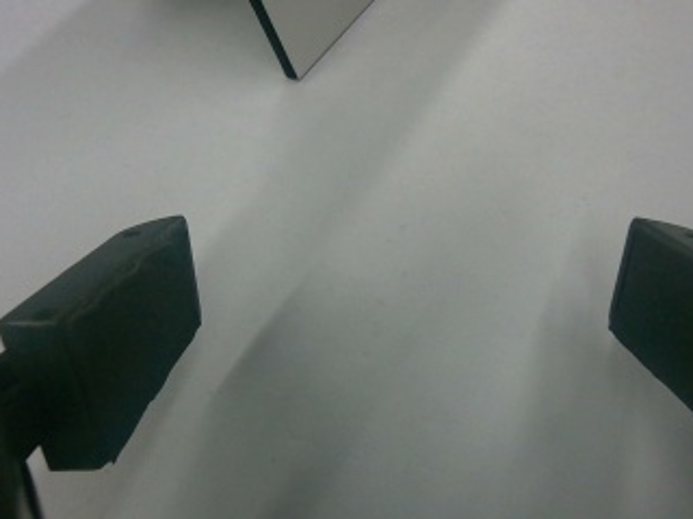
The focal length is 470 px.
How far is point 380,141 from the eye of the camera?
0.442 feet

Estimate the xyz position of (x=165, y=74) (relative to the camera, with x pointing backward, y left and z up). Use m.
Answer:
(-0.160, 0.060, 0.062)

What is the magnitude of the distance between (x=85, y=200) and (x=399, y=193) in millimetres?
90

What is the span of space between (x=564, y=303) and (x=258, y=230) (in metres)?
0.078

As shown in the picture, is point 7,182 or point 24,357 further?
point 7,182

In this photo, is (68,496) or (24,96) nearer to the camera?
(68,496)

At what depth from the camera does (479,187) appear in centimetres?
12.3

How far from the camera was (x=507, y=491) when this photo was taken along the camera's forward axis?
0.090 metres

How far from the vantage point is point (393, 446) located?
3.81 inches

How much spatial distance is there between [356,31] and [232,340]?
111mm

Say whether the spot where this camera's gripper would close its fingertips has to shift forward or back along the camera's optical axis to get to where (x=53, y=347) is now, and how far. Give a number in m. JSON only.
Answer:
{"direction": "back", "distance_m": 0.047}

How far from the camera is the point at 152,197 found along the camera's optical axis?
5.36 inches

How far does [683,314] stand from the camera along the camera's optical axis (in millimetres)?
71

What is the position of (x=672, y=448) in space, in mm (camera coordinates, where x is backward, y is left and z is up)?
(-89, -65, -38)

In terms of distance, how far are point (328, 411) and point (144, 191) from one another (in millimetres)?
83

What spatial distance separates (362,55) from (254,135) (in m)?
0.045

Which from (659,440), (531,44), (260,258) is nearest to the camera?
(659,440)

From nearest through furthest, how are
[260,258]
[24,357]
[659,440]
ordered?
[24,357] → [659,440] → [260,258]

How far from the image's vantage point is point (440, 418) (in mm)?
98

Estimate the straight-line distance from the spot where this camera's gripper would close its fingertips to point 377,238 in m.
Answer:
0.013

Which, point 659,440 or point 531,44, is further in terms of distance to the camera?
point 531,44

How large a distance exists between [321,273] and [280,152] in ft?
0.138

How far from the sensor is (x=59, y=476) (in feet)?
0.313

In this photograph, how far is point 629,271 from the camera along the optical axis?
8.2 cm

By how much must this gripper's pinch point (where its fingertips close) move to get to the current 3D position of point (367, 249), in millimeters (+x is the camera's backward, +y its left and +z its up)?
(-12, 6, -2)

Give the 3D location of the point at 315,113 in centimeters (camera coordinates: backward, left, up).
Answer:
(-14.3, 0.9, 4.4)

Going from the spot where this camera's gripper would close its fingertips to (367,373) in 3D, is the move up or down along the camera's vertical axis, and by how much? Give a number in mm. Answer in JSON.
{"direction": "down", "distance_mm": 30}
